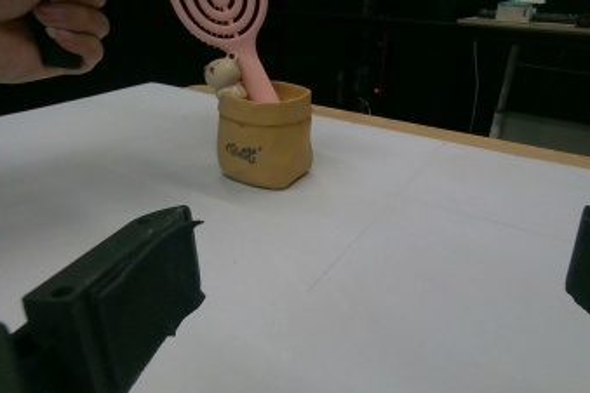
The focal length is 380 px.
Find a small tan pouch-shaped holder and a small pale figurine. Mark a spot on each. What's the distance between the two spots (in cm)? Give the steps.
Small tan pouch-shaped holder: at (265, 152), depth ≈ 30.7 cm
Small pale figurine: at (221, 73), depth ≈ 29.4 cm
Difference across the image ≈ 6.7 cm
Depth difference = 30.7 - 29.4 = 1.3 cm
Straight-line distance = √(difference across the image² + depth difference²) = √(6.7² + 1.3²) = 6.8 cm
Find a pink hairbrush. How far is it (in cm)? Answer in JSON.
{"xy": [230, 32], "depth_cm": 29.4}
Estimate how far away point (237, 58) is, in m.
0.302
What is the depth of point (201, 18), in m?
0.285
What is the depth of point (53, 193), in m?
0.313
